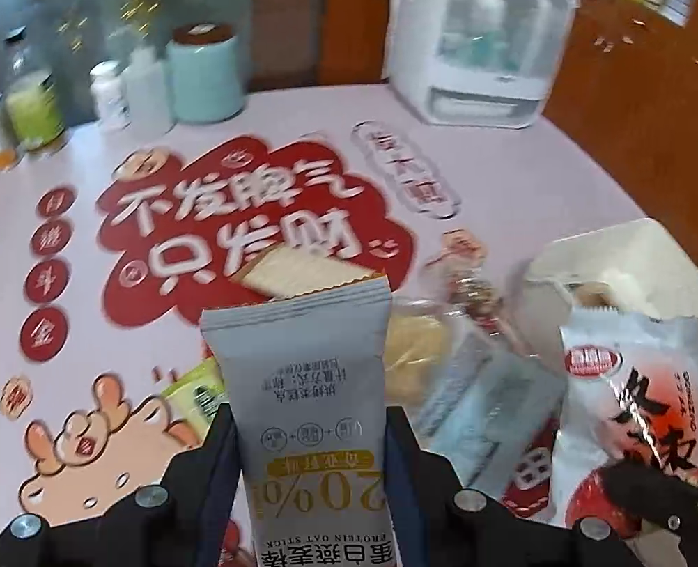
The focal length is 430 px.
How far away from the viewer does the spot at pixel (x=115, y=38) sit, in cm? 50.2 cm.
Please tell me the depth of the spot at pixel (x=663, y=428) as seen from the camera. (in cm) 12.5 cm.
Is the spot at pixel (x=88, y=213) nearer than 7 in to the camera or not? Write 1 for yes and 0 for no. 0
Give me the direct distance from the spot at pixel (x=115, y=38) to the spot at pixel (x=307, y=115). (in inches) 12.9 in.
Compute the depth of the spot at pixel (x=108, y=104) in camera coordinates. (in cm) 49.9 cm.
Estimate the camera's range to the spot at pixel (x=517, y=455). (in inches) 11.5 in.
